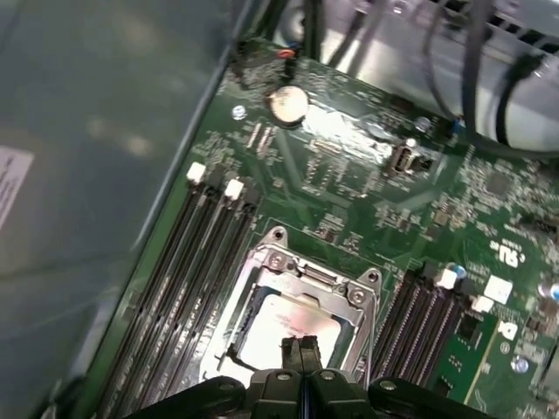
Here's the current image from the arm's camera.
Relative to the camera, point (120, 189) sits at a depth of 5.4in.
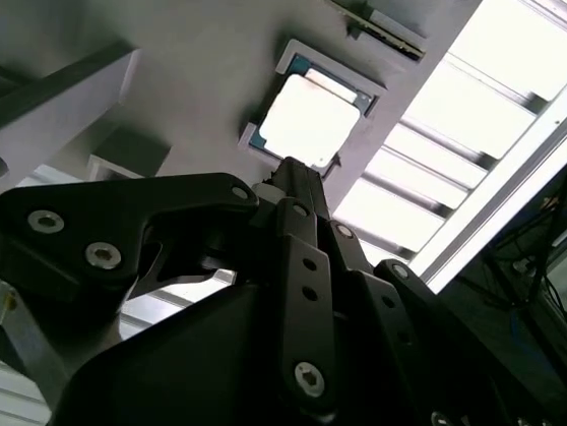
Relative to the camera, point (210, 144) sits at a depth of 9.2in.
